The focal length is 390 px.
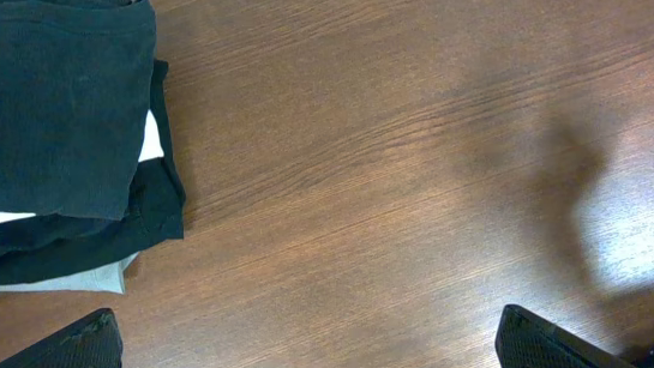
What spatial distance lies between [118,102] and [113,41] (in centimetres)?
6.3

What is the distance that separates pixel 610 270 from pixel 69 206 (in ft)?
1.94

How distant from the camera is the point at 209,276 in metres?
0.46

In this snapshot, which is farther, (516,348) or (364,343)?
(364,343)

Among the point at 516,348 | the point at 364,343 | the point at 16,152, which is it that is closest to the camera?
the point at 516,348

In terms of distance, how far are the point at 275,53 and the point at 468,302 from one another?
381 mm

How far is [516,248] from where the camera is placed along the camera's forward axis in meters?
0.47

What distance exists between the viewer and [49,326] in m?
0.45

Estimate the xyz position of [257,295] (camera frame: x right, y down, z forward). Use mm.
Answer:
(-82, 132, 456)

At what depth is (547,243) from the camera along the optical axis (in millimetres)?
468

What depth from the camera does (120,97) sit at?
37.7 cm

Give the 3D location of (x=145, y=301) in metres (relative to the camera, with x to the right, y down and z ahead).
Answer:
(-0.216, 0.140, 0.452)

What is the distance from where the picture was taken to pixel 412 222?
468 millimetres

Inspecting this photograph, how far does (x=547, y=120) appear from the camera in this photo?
482 mm

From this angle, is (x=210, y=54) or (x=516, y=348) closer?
(x=516, y=348)

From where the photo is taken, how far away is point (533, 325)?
0.270 ft

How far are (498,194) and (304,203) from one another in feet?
0.76

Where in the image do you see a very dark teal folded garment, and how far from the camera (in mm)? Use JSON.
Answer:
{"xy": [35, 94], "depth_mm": 338}
